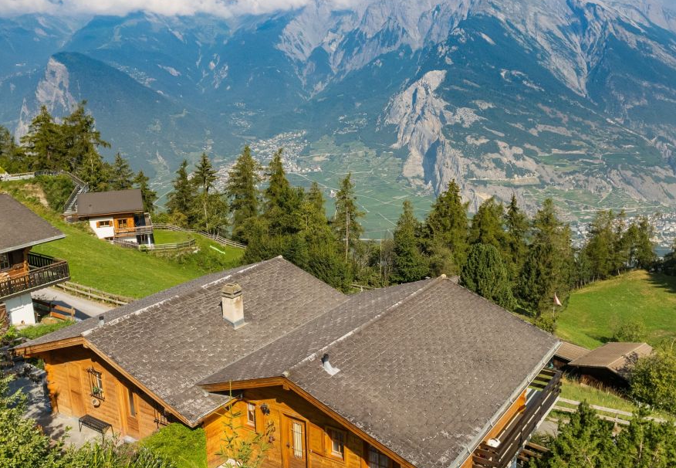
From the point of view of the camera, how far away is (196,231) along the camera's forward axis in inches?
2863

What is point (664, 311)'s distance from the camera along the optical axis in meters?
63.9

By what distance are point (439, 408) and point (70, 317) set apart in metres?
25.3

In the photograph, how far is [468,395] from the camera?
16.6 metres

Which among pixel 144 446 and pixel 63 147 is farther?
pixel 63 147

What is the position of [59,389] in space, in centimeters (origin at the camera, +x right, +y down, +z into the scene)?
(-1070, 600, 2171)

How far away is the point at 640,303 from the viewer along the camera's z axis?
220 ft

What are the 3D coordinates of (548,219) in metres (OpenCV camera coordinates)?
(28.80, -1.93, 73.44)

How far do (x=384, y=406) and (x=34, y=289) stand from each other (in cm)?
2464

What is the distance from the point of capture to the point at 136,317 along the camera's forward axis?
67.7 feet

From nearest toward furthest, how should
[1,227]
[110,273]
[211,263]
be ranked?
[1,227], [110,273], [211,263]

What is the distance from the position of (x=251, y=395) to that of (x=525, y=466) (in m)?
10.4

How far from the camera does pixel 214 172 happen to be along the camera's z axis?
77756 millimetres

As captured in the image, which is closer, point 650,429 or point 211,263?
point 650,429

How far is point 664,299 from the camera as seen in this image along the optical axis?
6830 cm

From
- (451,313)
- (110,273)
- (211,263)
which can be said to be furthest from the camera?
(211,263)

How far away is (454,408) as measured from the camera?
15819 millimetres

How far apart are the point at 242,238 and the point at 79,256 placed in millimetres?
27434

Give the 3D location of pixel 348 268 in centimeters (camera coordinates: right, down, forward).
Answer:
(116, 361, 5737)

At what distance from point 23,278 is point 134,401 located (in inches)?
629

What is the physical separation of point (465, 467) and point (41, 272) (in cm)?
2639

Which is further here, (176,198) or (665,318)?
(176,198)

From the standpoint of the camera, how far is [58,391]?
21812 mm
